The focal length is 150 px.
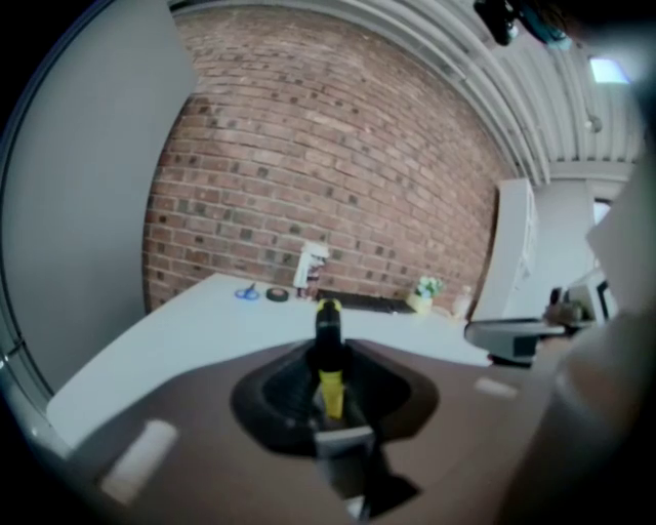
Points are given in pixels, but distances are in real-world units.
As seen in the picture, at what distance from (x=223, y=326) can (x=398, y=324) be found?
0.498 m

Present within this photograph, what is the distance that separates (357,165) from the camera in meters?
0.559

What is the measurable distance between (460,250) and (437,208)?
0.372m

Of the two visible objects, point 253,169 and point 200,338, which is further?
point 253,169

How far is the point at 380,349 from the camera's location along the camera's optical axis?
8.2 cm

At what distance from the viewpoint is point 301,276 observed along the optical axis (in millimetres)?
442

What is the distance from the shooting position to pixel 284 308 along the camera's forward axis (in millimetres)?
408

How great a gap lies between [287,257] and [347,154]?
1.558 ft

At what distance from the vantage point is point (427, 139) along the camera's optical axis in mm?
620

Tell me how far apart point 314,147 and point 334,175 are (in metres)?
0.137

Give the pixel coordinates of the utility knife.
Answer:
(329, 386)

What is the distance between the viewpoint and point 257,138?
44.4 cm

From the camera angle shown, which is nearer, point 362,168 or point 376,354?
point 376,354

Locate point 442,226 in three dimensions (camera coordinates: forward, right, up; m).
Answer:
(0.744, 0.634, 0.204)

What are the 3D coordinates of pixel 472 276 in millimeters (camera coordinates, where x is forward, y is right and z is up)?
(939, 1098, -108)

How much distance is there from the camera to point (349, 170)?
555 millimetres

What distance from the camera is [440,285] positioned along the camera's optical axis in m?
0.629

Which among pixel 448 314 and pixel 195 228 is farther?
pixel 448 314
